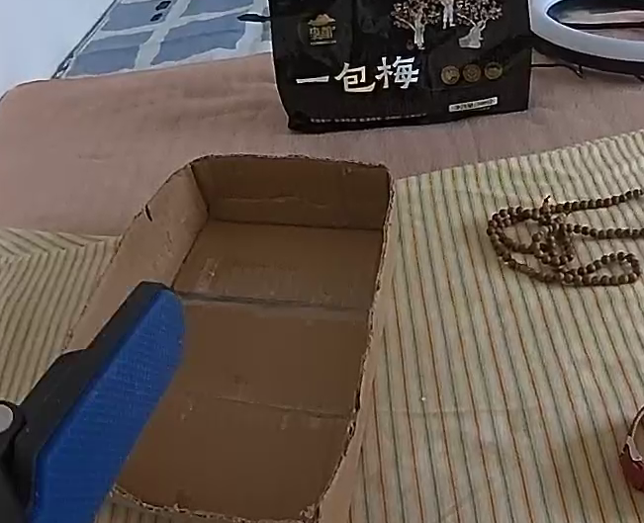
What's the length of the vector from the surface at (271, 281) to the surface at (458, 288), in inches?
5.2 inches.

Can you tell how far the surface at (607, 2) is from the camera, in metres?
0.669 metres.

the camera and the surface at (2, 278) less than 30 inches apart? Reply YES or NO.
YES.

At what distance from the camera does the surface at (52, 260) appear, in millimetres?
487 millimetres.

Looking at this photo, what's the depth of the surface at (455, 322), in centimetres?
39.1 centimetres.

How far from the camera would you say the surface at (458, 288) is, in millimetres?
410 millimetres.

